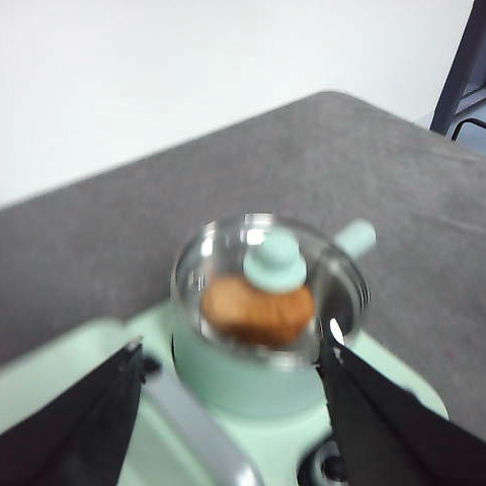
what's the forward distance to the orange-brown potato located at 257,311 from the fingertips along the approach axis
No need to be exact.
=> 21 cm
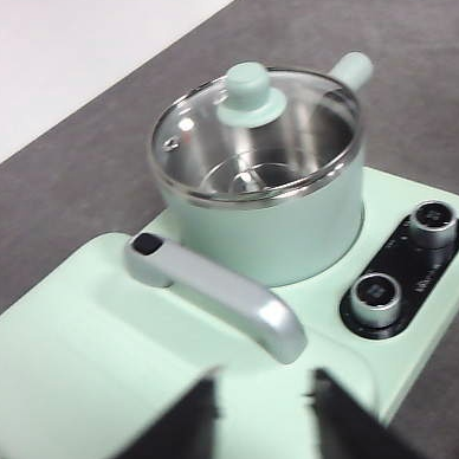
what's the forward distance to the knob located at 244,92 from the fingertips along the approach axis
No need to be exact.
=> 27 cm
